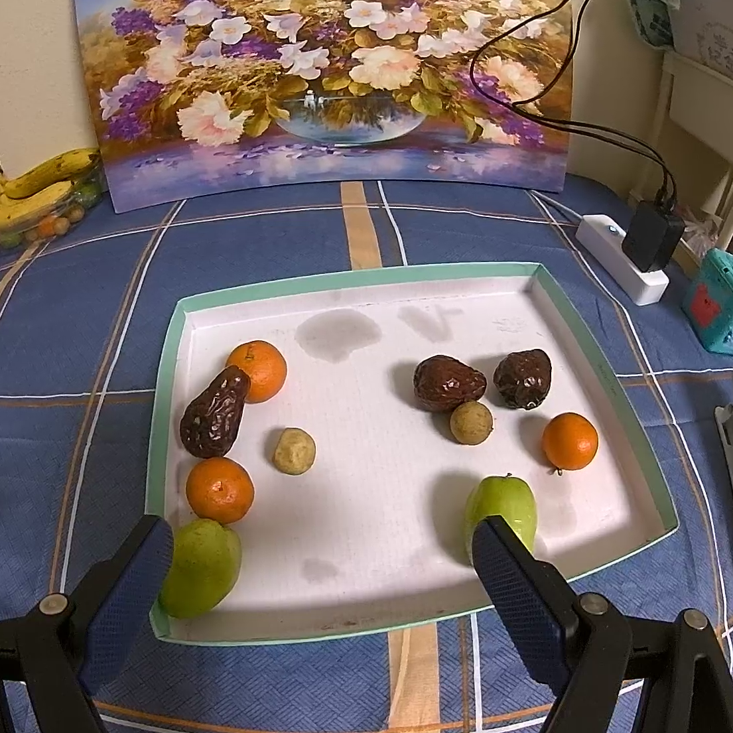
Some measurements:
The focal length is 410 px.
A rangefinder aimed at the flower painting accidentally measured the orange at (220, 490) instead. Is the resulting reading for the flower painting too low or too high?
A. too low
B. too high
A. too low
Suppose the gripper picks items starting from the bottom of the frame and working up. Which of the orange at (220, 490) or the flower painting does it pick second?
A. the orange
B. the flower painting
B. the flower painting
